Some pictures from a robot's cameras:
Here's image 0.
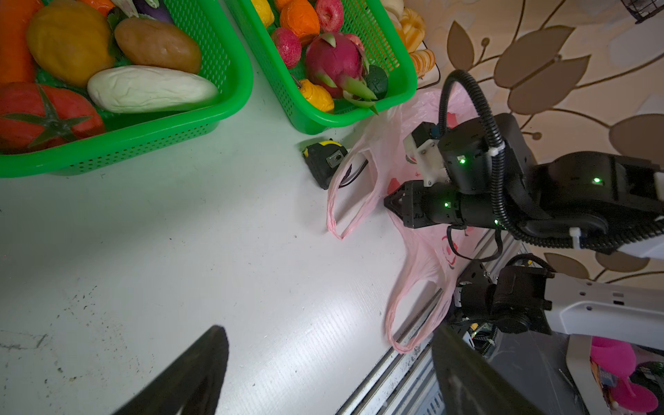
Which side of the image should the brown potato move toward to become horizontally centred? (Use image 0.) right
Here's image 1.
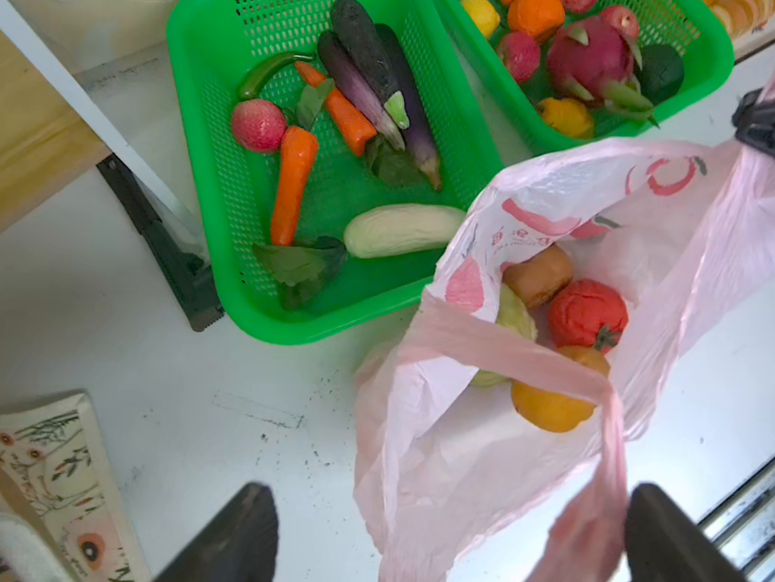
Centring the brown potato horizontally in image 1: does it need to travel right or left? left
